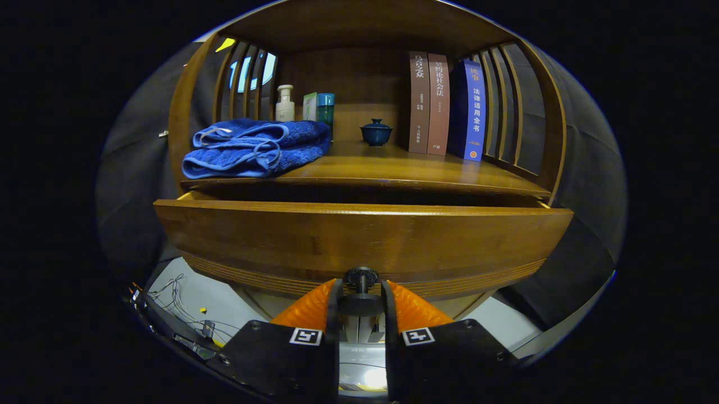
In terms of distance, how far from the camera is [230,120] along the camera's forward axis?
20.5 cm

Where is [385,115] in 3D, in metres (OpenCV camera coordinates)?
(0.057, -0.287, 0.429)

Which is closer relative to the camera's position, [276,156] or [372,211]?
[372,211]

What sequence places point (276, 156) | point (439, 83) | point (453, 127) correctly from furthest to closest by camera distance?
point (453, 127)
point (439, 83)
point (276, 156)

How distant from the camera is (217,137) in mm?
160

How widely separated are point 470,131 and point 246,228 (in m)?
0.38

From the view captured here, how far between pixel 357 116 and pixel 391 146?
0.505 feet

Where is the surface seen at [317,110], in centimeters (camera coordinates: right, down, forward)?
(-10.0, -24.7, 33.5)

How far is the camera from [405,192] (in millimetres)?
161

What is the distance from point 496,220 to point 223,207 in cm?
21.1

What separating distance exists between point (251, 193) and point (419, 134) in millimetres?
295

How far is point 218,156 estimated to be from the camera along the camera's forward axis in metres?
0.15

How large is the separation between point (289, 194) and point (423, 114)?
0.928 ft

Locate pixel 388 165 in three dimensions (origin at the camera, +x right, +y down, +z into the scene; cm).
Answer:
(3.0, -5.9, 20.8)

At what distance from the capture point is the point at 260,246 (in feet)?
0.41

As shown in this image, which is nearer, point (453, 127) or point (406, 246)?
point (406, 246)

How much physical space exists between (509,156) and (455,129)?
13.2 cm

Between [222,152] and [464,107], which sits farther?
[464,107]

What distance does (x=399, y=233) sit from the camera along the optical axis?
11.9 cm

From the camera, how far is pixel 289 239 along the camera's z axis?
0.12 meters

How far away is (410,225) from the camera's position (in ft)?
0.38

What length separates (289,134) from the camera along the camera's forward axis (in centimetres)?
17.2

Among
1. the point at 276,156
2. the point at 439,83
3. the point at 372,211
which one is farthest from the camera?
the point at 439,83
